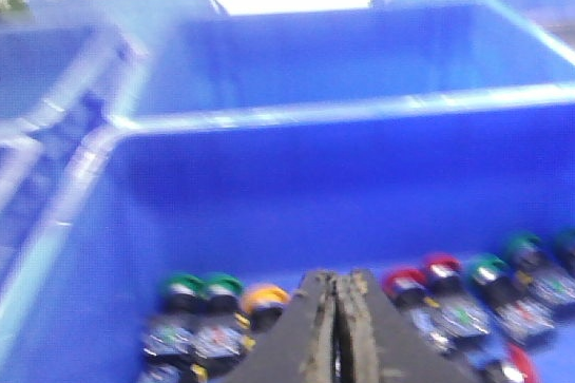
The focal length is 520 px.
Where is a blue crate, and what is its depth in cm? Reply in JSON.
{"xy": [320, 57], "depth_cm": 71.3}
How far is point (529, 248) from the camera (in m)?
0.461
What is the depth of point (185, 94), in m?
0.673
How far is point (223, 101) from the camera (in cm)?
73.0
